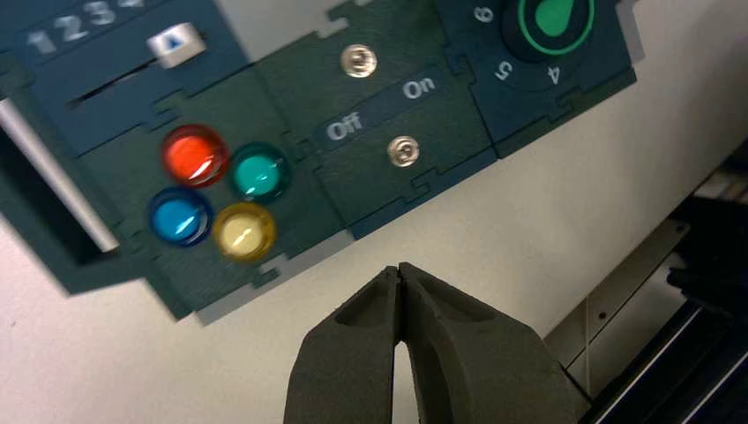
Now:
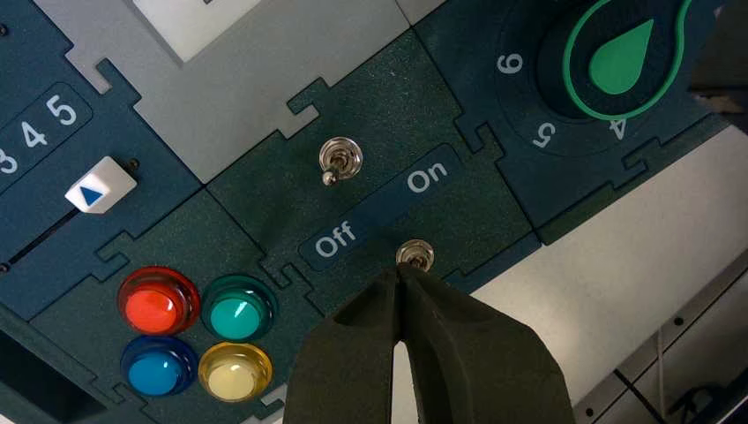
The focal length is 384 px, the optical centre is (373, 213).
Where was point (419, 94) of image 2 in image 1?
[420, 24]
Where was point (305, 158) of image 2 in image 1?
[333, 56]
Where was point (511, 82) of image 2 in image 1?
[483, 28]
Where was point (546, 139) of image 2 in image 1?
[505, 74]
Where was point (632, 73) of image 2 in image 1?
[563, 21]
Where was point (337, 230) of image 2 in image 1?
[347, 118]
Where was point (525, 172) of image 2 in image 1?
[489, 97]
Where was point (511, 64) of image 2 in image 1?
[484, 14]
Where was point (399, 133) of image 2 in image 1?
[403, 50]
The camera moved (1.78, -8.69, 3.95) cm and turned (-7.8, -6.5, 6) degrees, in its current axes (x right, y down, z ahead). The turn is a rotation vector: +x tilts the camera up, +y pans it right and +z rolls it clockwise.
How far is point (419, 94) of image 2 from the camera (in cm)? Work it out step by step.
Same point in image 1: (420, 24)
Lens distortion: small
With the camera's turn undone = (420, 24) rotated by (7.8, 6.5, -6) degrees = (446, -57)
Disparity in y = -57 - 94 = -151 px
Pixels from centre = -57 - 213 = -270 px
Depth = (focal length * move down - pixels from centre * move ahead) / disparity = (384 * (-8.69) - (-270) * 3.95) / (-151) = (-3336.96 - (-1066.5)) / (-151) = -2270.46 / (-151) = 15.0 cm
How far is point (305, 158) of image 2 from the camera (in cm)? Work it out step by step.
Same point in image 1: (333, 56)
Lens distortion: small
With the camera's turn undone = (333, 56) rotated by (7.8, 6.5, -6) degrees = (355, -4)
Disparity in y = -4 - 158 = -162 px
Pixels from centre = -4 - 213 = -217 px
Depth = (focal length * move down - pixels from centre * move ahead) / disparity = (384 * (-8.69) - (-217) * 3.95) / (-162) = (-3336.96 - (-857.15)) / (-162) = -2479.81 / (-162) = 15.3 cm
